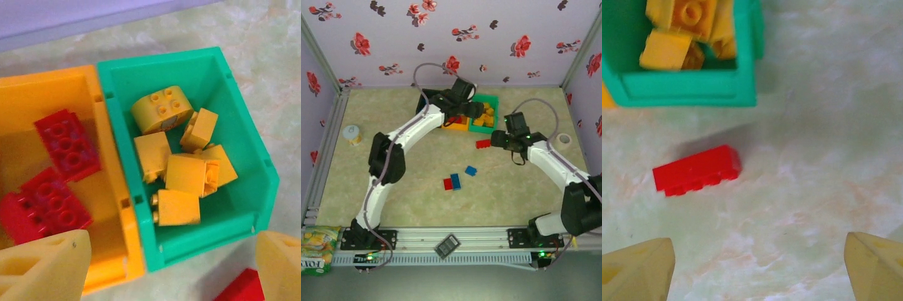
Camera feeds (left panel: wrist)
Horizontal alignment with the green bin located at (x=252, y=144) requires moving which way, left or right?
Right

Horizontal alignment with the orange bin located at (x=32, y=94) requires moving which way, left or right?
Left

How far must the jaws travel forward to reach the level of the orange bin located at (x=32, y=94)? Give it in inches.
Around 5.3in

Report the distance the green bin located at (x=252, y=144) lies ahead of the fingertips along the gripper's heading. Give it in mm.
Around 121mm

